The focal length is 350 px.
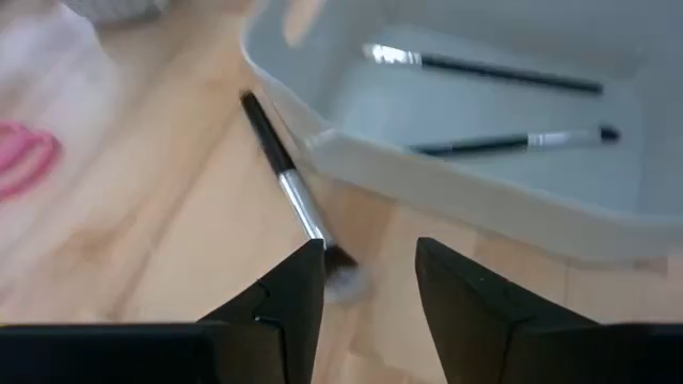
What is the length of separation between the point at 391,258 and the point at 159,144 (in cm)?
15.6

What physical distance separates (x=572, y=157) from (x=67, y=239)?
28.1 centimetres

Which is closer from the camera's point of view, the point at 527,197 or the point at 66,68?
the point at 527,197

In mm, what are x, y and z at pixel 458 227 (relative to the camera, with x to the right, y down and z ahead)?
(59, 17, 177)

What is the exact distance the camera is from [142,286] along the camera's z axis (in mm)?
175

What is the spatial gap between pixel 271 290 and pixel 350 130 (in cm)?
14.8

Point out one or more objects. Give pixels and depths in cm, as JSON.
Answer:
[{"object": "brush", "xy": [283, 172], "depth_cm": 19.2}]

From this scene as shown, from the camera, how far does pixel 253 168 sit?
0.201 meters

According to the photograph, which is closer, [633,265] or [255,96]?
[633,265]

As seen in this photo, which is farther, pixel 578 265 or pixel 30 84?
pixel 30 84

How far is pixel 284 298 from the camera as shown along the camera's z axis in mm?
67

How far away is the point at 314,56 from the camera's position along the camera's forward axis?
190 millimetres

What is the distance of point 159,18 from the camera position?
264mm

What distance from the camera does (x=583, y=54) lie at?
0.203 m

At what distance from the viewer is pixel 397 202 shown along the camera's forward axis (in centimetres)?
18.6

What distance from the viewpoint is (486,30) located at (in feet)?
0.709

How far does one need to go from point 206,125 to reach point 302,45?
0.277 feet

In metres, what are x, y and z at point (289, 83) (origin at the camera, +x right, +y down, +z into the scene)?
(-0.027, -0.056, 0.172)
